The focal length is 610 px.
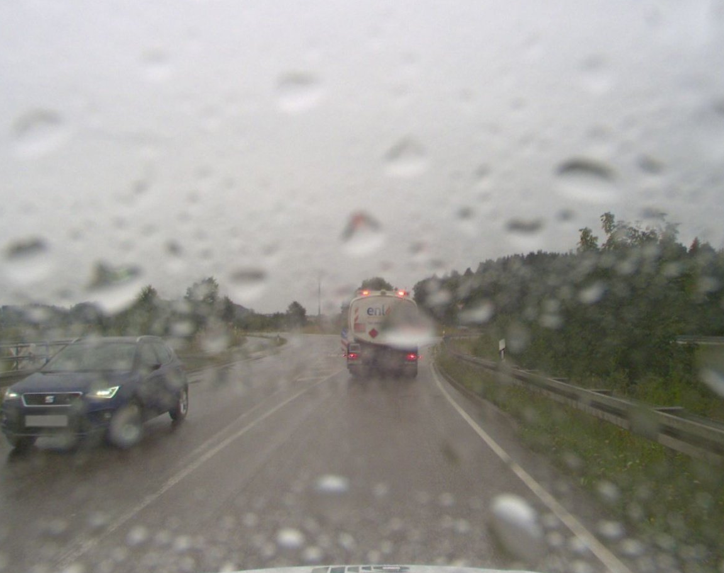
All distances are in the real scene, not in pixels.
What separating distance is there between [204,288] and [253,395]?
151 feet

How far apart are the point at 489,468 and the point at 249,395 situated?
9525 mm

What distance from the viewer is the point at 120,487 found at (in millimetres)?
8323

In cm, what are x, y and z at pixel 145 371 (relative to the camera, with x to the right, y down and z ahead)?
(-320, 125, 889)

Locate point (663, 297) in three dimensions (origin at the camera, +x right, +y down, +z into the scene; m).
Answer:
(8.39, 0.33, 17.20)

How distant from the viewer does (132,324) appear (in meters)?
46.6

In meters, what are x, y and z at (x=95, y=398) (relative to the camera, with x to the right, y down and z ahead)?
(-3.75, 1.56, 8.40)

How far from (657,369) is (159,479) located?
1430 centimetres

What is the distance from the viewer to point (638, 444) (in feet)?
24.0

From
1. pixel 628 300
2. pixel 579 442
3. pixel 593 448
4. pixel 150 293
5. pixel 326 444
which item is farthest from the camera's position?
pixel 150 293

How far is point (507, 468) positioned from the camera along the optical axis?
6.96 meters

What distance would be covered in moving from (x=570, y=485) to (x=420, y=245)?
14.9m

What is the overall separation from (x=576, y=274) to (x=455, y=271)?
3833 mm

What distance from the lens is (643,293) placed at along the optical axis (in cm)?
1731

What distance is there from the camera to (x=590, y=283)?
59.9 ft

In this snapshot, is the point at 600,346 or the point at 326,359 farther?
the point at 326,359

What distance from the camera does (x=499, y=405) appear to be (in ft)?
37.9

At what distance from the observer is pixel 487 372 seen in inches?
616

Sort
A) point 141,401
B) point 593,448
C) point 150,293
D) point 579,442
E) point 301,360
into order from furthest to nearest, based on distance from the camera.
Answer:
1. point 150,293
2. point 301,360
3. point 141,401
4. point 579,442
5. point 593,448

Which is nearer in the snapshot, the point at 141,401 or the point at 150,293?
the point at 141,401

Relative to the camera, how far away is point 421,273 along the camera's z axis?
20.7m

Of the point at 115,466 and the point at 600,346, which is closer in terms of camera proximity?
the point at 115,466

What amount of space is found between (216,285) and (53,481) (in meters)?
53.2
